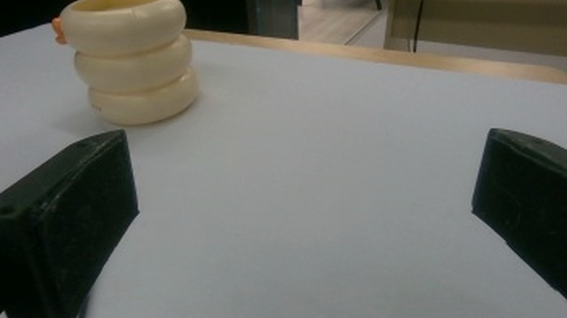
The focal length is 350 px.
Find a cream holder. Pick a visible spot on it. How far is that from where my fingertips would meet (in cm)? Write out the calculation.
Where the fingertips would meet: at (306, 179), depth ≈ 11.2 cm
Cream holder: at (121, 26), depth ≈ 26.8 cm
Ahead = object depth - fingertip depth = 26.8 - 11.2 = 15.6 cm
Right of the fingertips ≈ -12.9 cm
Down from the fingertips ≈ -10.5 cm
Distance = √(ahead² + right² + down²) = √(15.6² + (-12.9)² + (-10.5)²) = 22.8 cm
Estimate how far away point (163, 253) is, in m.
0.202
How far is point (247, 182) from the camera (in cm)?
24.8
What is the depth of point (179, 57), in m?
0.309
